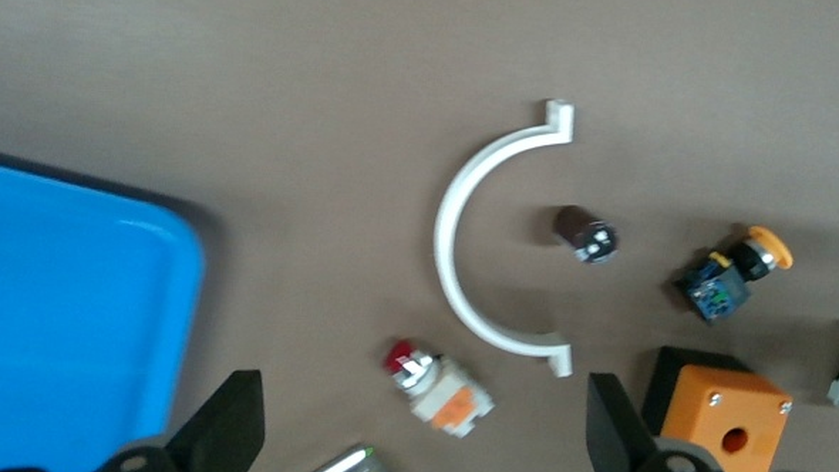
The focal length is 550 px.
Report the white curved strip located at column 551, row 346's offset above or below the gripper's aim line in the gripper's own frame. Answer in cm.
The up/down offset of the white curved strip located at column 551, row 346 from the tool axis, in the gripper's own frame, is 6.7 cm down.
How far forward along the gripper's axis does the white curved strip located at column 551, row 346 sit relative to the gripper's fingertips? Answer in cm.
Along the tool axis, the white curved strip located at column 551, row 346 sits beyond the tool tip by 22.8 cm.
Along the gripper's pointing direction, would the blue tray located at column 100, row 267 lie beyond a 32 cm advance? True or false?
False.
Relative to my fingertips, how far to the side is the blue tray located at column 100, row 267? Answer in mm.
The side offset from the fingertips to the blue tray located at column 100, row 267 works out to 224 mm to the left.
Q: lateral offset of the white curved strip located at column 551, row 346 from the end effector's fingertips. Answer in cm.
The left/right gap between the gripper fingers and the white curved strip located at column 551, row 346 measures 7.6 cm to the right.
